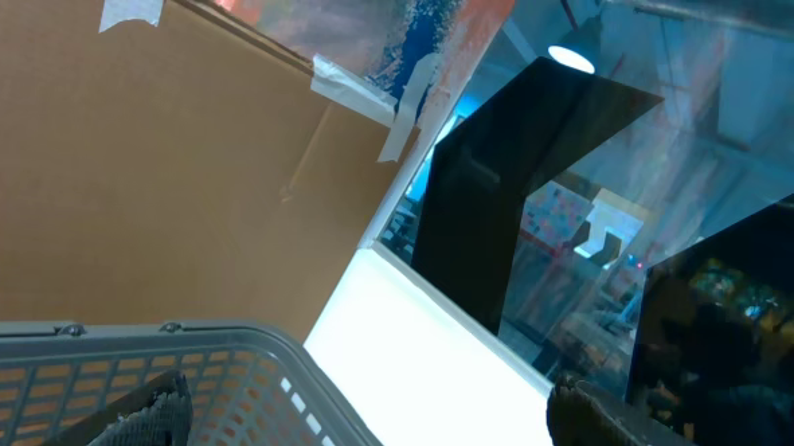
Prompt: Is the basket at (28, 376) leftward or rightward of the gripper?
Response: Looks like left.

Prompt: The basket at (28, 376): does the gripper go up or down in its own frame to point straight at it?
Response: The gripper should go down.

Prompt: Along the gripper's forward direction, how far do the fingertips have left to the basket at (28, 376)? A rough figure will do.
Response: Estimated 0.23 m.

